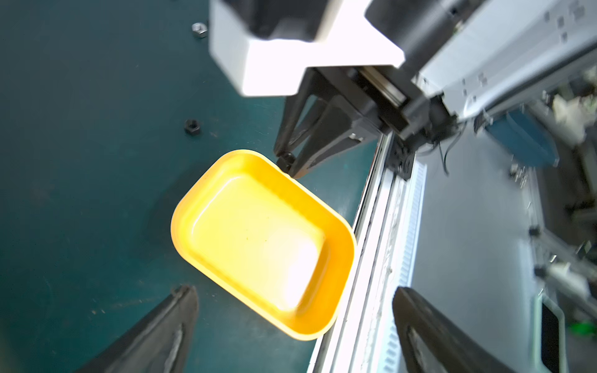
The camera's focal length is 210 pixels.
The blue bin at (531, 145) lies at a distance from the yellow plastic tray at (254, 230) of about 0.887 metres.
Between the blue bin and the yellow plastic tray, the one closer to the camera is the yellow plastic tray.
